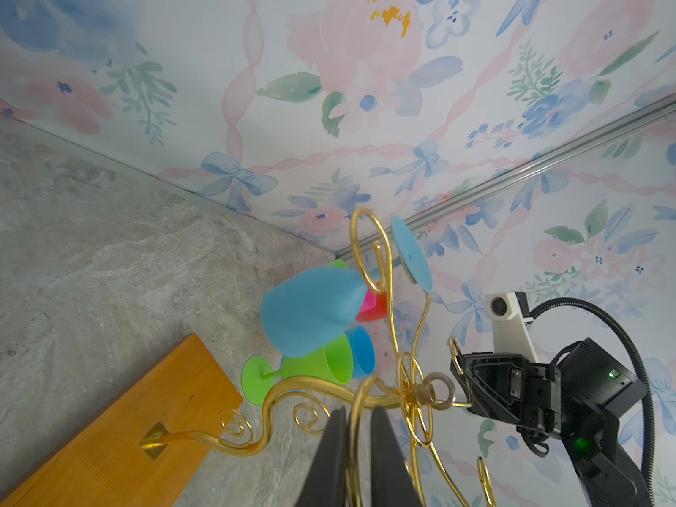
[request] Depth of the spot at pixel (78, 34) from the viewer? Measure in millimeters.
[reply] Depth: 307 millimeters.
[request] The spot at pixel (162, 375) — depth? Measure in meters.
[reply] That's 0.354 meters.
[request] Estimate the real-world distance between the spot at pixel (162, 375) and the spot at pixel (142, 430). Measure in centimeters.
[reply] They're about 5.5 centimeters apart.
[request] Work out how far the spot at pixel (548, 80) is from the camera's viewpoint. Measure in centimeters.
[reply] Somewhere near 51.0 centimeters.
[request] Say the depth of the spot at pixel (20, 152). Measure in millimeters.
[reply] Its depth is about 340 millimeters.
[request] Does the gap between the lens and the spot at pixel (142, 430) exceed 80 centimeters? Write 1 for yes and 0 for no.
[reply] 0
